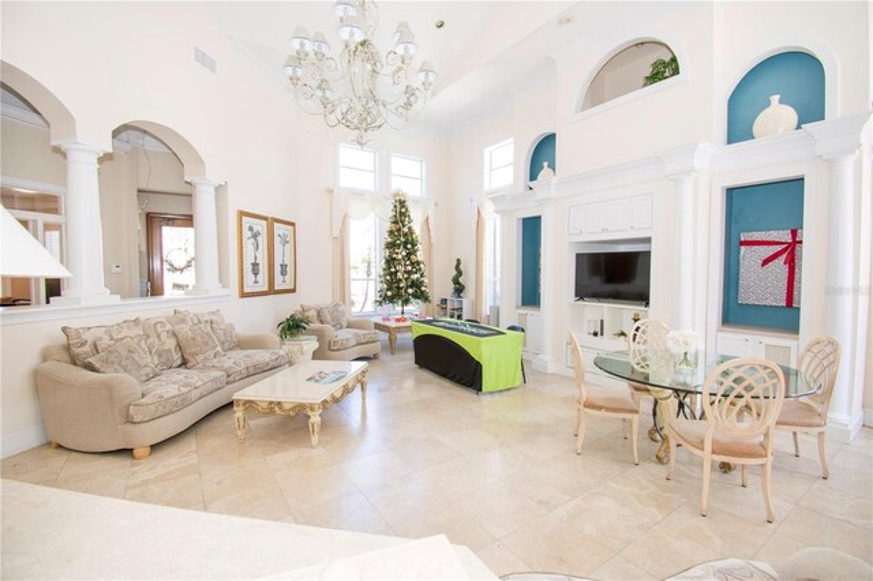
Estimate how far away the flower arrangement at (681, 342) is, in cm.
293.8
